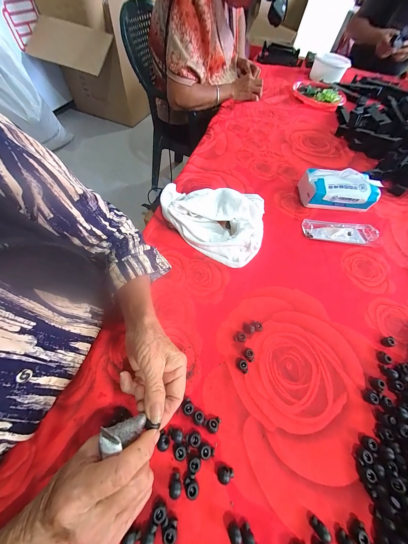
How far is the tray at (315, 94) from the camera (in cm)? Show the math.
Edge pixels: (292, 90), (345, 97)
True span ≈ 22.8 cm
Span in pixels = sqrt((345 - 292)^2 + (97 - 90)^2) = 53 px
Focal length ≈ 190 px
Distance from the camera = focal length * true span / span in pixels = 190 * 22.8 / 53 = 81.7 cm
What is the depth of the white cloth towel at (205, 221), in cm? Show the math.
Edge pixels: (161, 212), (264, 212)
True span ≈ 21.6 cm
Span in pixels = 264 - 161 = 103 px
Distance from the camera = focal length * true span / span in pixels = 190 * 21.6 / 103 = 39.8 cm
